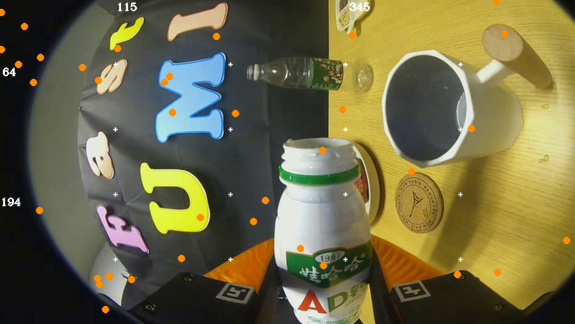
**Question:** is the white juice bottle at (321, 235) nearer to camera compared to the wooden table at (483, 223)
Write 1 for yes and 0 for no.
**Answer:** 1

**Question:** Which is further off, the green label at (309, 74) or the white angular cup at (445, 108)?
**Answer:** The green label.

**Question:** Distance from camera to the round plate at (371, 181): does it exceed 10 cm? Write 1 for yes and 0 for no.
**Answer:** 1

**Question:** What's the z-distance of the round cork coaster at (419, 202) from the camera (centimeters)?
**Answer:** 22 cm.

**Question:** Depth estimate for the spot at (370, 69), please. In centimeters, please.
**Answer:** 31 cm.

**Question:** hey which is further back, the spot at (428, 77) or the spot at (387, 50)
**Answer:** The spot at (387, 50).

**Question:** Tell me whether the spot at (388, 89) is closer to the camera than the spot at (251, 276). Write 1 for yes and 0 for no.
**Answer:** 0

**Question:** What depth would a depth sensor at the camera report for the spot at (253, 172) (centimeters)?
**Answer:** 69 cm.

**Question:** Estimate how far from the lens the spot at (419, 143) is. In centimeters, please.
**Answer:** 12 cm.

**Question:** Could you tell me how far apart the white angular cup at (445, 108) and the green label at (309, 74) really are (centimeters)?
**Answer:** 23 cm.

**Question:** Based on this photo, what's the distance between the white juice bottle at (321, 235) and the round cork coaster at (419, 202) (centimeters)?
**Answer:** 20 cm.

